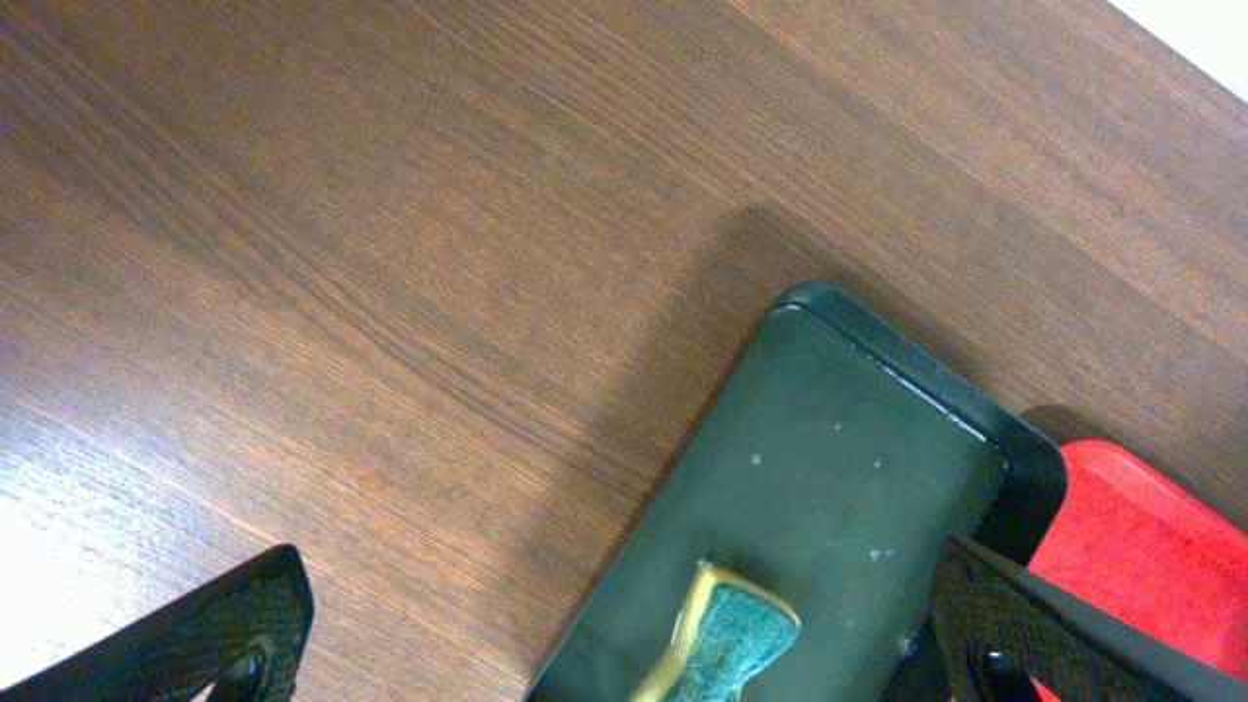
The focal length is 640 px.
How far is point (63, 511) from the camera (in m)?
0.30
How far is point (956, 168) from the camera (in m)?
0.38
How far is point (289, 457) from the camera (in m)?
0.32
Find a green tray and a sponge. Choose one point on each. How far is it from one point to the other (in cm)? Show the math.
Green tray: at (855, 459), depth ~ 35.5 cm
Sponge: at (738, 624), depth ~ 31.4 cm
Difference across the image ~ 10.5 cm
Depth difference = 35.5 - 31.4 = 4.1 cm
Distance = sqrt(difference across the image**2 + depth difference**2) = sqrt(10.5**2 + 4.1**2) = 11.3 cm
